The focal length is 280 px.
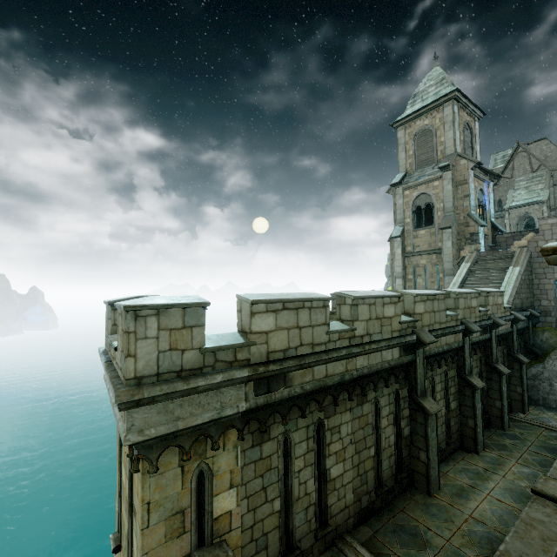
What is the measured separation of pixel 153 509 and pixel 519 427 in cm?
1496

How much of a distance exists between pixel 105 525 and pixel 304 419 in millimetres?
57946

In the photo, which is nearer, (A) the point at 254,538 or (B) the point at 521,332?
(A) the point at 254,538

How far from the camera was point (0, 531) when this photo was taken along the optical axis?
34.2m

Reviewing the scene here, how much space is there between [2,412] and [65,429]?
98.8ft

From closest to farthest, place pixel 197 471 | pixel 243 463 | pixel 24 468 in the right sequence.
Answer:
1. pixel 197 471
2. pixel 243 463
3. pixel 24 468

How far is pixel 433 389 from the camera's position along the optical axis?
9.80 m

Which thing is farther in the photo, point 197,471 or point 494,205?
point 494,205

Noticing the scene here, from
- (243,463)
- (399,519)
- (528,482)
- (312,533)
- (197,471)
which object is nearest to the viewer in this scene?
(197,471)

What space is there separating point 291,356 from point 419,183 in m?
23.5

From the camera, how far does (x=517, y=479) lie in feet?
29.3

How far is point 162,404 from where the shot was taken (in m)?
4.42

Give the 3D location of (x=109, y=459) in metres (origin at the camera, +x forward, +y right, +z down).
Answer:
(51.81, -31.49, 33.76)

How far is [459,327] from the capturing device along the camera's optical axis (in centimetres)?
1030

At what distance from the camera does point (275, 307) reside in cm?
573

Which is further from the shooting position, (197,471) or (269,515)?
(269,515)

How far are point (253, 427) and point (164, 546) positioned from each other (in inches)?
86.9

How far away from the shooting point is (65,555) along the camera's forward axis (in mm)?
37938

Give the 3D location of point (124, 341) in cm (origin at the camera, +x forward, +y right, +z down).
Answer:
(428, -236, 97)

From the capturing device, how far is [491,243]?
77.5 feet

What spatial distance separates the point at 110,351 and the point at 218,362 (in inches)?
108

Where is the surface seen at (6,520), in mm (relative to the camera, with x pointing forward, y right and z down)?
(35656, -34821, 31032)

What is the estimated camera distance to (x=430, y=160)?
78.9 feet
